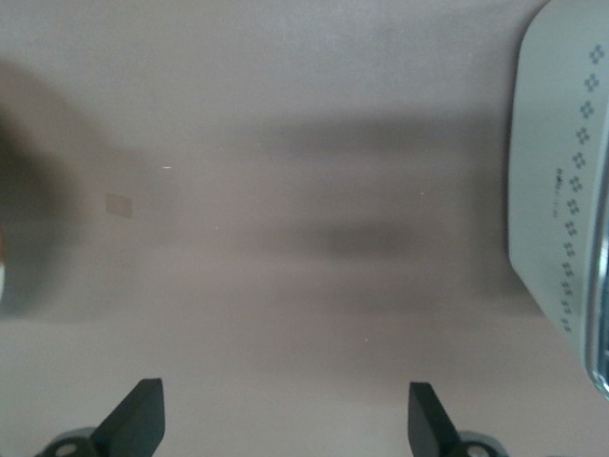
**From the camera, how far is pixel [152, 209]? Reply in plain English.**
I'd say 0.428 meters.

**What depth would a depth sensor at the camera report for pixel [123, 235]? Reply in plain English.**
Looks like 0.442 meters.

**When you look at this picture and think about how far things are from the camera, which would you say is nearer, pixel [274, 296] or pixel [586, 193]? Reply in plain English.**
I'd say pixel [586, 193].

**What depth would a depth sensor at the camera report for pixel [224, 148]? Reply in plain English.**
That's 0.396 meters.

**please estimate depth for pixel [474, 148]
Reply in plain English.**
Roughly 0.363 meters.

